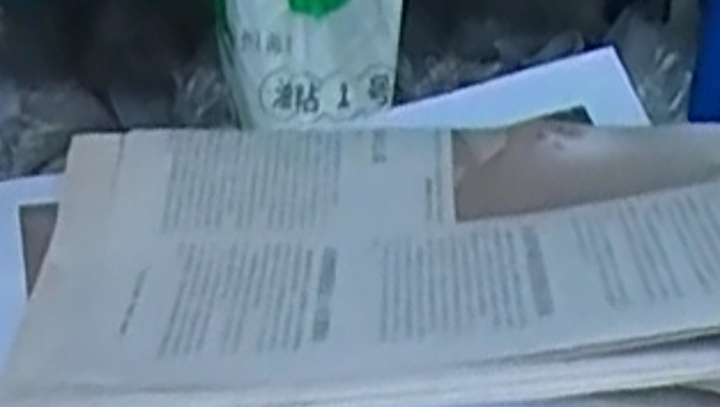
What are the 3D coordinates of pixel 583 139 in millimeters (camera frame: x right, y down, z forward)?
(92, -26, 556)

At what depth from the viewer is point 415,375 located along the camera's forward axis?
1.364 ft

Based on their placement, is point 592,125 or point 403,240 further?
point 592,125

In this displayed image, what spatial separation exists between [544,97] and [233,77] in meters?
0.97

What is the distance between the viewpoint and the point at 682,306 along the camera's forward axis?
16.33 inches

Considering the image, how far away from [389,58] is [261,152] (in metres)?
1.02

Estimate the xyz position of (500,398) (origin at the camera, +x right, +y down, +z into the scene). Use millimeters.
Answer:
(43, 60, 405)

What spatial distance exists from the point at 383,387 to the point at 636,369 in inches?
3.04

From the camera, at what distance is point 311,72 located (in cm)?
157.8

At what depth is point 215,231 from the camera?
0.50 metres

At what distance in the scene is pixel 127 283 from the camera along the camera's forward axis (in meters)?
0.48

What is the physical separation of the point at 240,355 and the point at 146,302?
0.05m

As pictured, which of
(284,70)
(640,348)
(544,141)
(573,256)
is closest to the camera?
(640,348)

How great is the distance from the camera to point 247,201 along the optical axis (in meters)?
0.52

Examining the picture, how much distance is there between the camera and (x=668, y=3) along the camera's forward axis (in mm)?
1911

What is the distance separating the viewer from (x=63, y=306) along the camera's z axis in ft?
1.54

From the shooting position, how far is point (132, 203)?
1.639 feet

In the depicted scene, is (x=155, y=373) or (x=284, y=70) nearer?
(x=155, y=373)

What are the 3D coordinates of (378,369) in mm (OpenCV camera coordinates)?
(6, 53, 421)

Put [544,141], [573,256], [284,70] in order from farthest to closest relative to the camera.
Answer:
[284,70] > [544,141] > [573,256]

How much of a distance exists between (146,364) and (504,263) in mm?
129

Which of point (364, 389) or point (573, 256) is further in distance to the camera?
point (573, 256)

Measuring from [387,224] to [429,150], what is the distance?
0.05 meters
